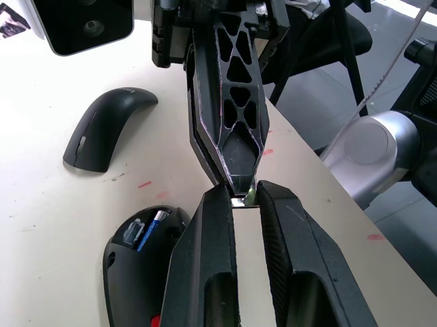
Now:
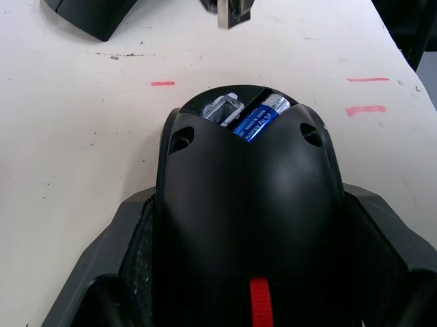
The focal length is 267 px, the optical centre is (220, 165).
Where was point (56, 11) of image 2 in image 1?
[74, 165]
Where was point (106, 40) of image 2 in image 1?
[106, 171]
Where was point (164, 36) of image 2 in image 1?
[138, 155]
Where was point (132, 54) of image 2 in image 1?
[123, 174]
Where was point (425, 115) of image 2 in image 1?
[296, 144]
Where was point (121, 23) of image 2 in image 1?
[112, 157]
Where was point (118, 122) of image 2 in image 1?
[126, 216]
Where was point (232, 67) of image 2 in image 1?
[180, 160]
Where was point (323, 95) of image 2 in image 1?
hidden
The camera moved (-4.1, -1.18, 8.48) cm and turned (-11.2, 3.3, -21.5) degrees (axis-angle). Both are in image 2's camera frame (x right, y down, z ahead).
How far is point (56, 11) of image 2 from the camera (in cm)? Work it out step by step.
In image 1: (74, 165)
Lens distortion: too large to triangulate
Depth ≈ 14.2 cm
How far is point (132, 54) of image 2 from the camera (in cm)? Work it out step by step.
In image 1: (123, 174)
Lens distortion: small
Corrected for the turn = (123, 174) rotated by (11.2, -3.3, 21.5) degrees = (116, 81)
Shift in y = 81 - 54 = 27 px
Pixels from centre = 81 - 165 = -84 px
Depth = (focal length · move down - pixels from centre · move ahead) / shift = (267 · (-1.18) - (-84) · 8.48) / 27 = (-315.06 - (-712.32)) / 27 = 397.26 / 27 = 14.7 cm
